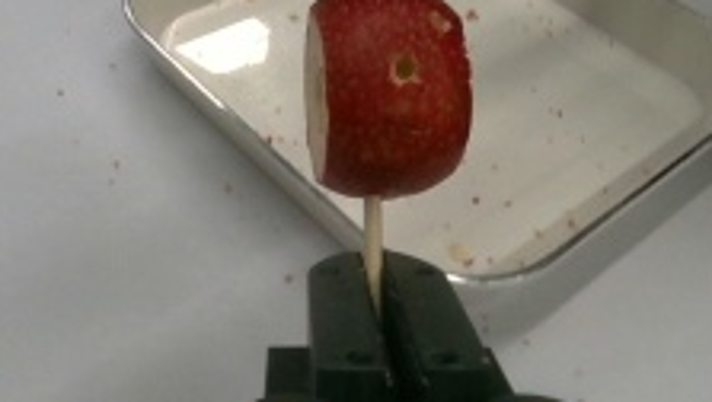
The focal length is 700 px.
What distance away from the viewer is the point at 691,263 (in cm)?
18.7

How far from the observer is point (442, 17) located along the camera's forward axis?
0.280 ft

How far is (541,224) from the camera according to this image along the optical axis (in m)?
0.185

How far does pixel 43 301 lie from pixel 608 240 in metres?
0.143

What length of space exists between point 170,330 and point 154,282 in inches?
0.55

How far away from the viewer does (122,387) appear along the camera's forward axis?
0.459 feet

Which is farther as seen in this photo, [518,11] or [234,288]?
[518,11]

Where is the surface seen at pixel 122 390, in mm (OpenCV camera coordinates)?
(-49, 40, 139)

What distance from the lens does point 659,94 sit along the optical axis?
9.11 inches

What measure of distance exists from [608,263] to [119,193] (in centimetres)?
12.7

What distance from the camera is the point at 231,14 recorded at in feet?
0.759

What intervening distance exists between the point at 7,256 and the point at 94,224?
22 mm

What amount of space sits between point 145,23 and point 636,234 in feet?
0.501

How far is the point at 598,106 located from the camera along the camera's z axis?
0.731ft

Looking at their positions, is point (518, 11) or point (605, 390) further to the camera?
point (518, 11)

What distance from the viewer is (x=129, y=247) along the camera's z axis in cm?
16.5

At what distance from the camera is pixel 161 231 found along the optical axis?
0.169m

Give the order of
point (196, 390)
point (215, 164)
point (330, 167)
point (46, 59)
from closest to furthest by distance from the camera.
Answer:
point (330, 167), point (196, 390), point (215, 164), point (46, 59)

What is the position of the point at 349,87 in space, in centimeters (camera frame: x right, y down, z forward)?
(-0.1, -1.3, 8.2)

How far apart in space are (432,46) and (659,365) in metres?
0.115

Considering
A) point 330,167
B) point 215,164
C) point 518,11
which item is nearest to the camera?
point 330,167

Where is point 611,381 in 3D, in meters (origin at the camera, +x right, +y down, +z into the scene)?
(0.058, 0.041, 0.159)

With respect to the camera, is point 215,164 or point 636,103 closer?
point 215,164
